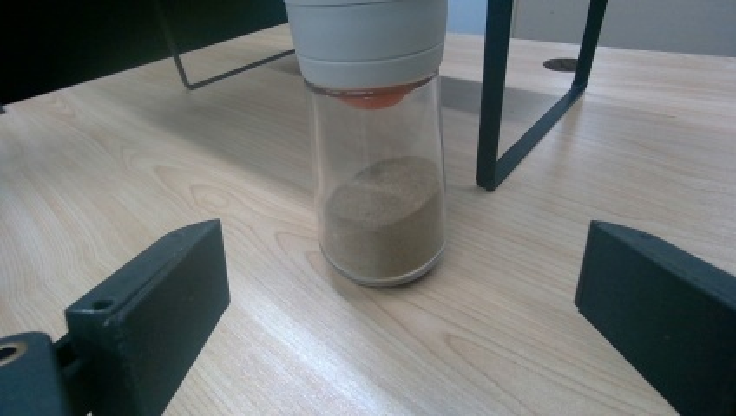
How far off is the jar @ x=379, y=156 from the point at x=266, y=231? Reply in plain English.

It's about 10.6 centimetres.

Work out how far the jar @ x=379, y=156 is from the camera's viewpoint. Reply in plain English.

13.9 centimetres or so.

Give me the depth of the point at x=459, y=255. Reply in plain English.

Close to 19.1 centimetres.

How far does the point at x=63, y=267 sit from the point at x=459, y=255? Reply in plain English.

Estimated: 21.5 centimetres.

Which one is closer up, the point at x=266, y=231 or the point at x=478, y=110? Reply in plain English.

The point at x=266, y=231.

Less than 10 centimetres between the lens and the point at x=63, y=267?

Nope

The point at x=377, y=312 is how far from the camera? Reply in plain English.

It's about 16.6 centimetres away.

Tell me how far into the scene the point at x=117, y=300 sits, measured from the camera. Reply in plain English.

5.9 centimetres.

